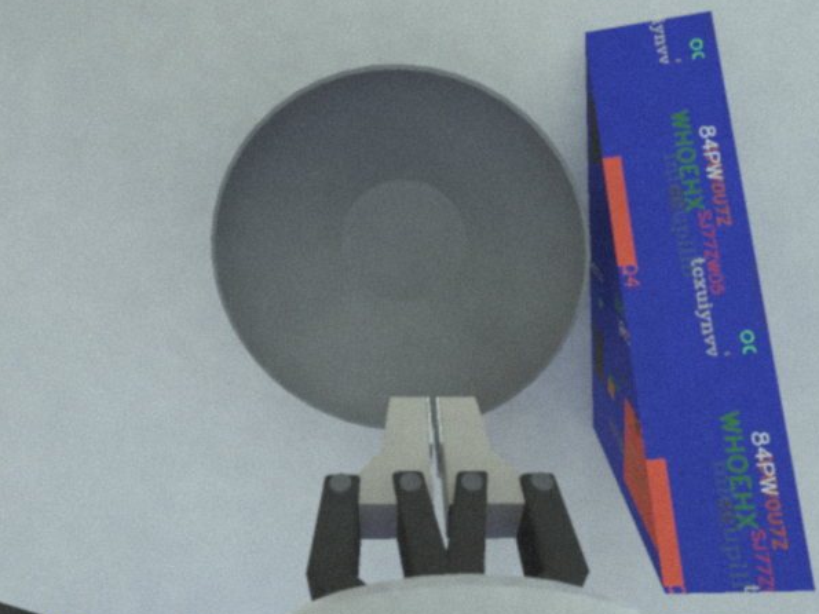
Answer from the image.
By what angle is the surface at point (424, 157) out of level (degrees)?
35 degrees
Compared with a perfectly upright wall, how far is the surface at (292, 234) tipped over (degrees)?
51 degrees
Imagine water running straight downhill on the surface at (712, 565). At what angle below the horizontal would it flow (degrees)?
28 degrees
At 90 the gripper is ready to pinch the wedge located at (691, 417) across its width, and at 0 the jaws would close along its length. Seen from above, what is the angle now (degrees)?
82 degrees
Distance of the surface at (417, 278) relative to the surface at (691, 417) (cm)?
11.1cm
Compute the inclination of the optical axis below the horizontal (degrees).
68 degrees
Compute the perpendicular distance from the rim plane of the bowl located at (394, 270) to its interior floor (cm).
3.8cm
